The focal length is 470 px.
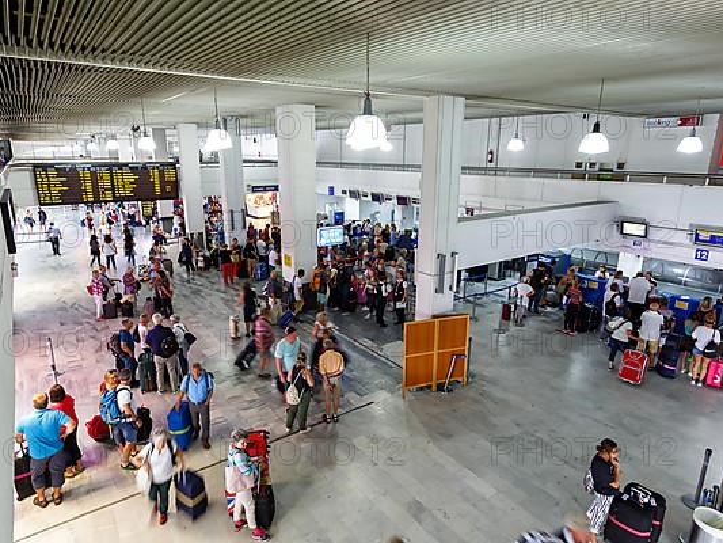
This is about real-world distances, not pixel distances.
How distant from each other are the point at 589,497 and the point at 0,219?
914cm

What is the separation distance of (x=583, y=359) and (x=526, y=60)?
6.02 meters

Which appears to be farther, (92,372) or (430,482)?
(92,372)

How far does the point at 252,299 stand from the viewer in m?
9.88

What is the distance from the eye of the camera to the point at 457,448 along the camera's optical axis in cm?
614

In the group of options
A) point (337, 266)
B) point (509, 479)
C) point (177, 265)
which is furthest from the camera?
point (177, 265)

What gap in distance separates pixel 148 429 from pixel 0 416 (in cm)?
265

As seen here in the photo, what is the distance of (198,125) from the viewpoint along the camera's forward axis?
761 inches

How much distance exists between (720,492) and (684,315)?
6.47 metres

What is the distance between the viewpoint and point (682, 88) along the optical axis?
7804 mm

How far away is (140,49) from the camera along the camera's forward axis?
4560mm

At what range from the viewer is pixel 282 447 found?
6.10 metres

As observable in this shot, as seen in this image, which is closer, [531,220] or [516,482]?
[516,482]

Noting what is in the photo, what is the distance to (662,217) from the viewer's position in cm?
1081

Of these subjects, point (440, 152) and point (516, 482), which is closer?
point (516, 482)

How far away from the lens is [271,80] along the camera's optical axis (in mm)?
6197

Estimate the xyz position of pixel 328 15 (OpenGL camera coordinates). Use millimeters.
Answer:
(-256, 2001, -3638)

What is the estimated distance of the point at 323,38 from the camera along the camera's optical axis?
4322 mm

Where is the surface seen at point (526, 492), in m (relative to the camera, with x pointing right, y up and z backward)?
(1.90, -2.53, -5.38)

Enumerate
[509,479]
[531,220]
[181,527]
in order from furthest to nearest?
1. [531,220]
2. [509,479]
3. [181,527]

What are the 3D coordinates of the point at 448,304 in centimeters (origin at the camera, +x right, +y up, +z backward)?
(160, -61, -861)

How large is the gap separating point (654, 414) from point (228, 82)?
8107mm

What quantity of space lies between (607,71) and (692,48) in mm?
1425
